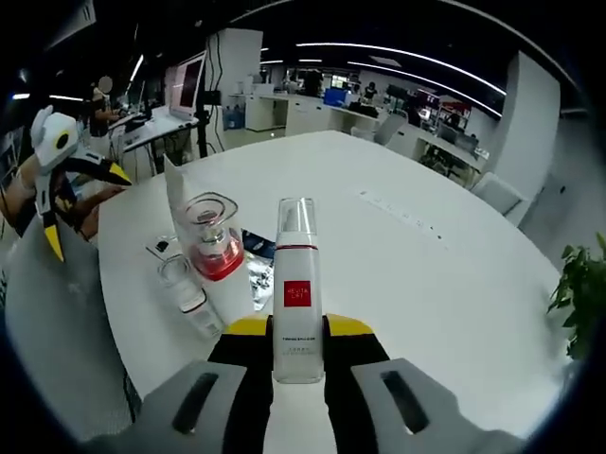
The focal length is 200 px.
Estimate the true distance between the spot at pixel 370,63 and the spot at pixel 216,214. In meters, please. Format: JSON
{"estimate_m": 6.03}
Report the depth value at the spot at pixel 370,63. In meters, please. Format: JSON
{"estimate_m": 3.77}
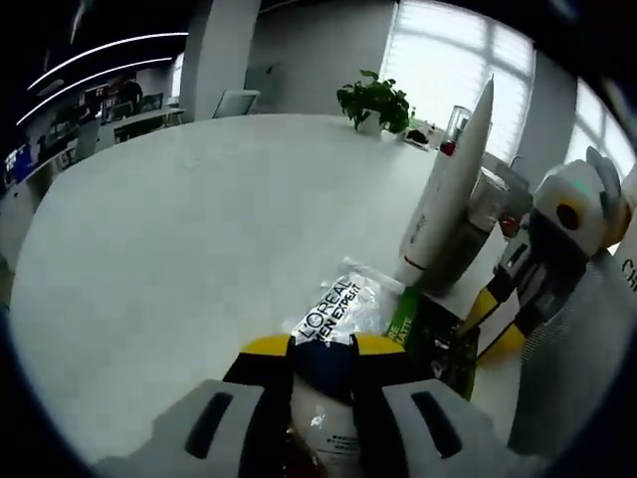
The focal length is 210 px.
Estimate the true distance between the spot at pixel 149,256 and the spot at pixel 314,248. In meters, please. Format: JSON
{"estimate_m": 0.17}
Report the depth value at the spot at pixel 314,248. In meters, please. Format: JSON
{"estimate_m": 0.20}
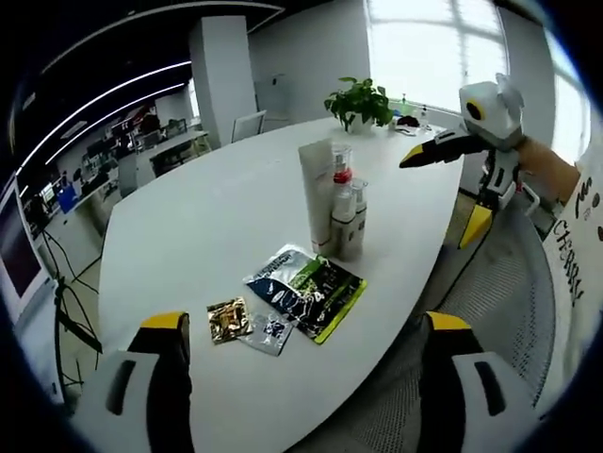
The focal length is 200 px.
Estimate the true distance between the spot at pixel 355,109 and the spot at pixel 242,345. In meters, please. Format: JSON
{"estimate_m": 1.07}
Report the depth value at the spot at pixel 206,233. In meters, please. Format: JSON
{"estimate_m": 0.41}
